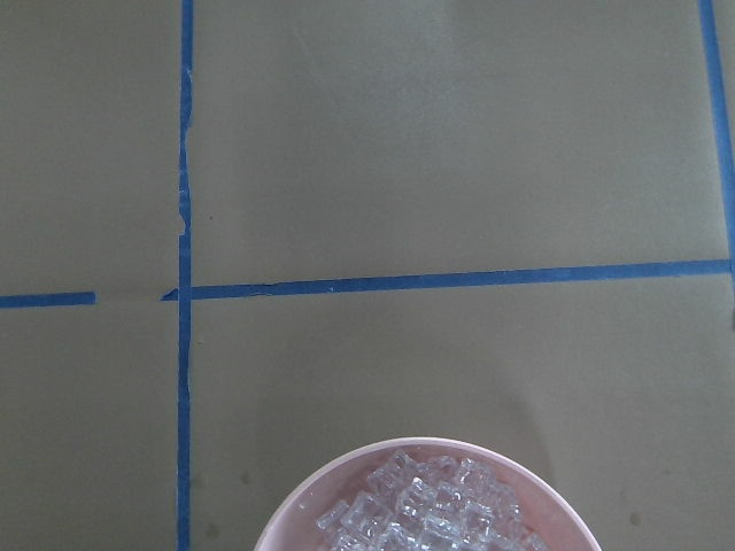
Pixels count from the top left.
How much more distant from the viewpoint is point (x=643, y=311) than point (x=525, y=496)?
approx. 6.0 cm

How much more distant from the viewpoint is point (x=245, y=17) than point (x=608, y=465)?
approx. 6.1 cm

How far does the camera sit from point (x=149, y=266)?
approx. 41.5 cm

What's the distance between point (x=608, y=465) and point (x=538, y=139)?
approx. 24.0 cm

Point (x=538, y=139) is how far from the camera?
approx. 39.9 cm

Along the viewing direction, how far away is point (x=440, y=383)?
approx. 38.5 cm

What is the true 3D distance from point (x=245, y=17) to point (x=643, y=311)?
approx. 38.2 cm

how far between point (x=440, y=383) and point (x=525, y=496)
approx. 9.5 cm

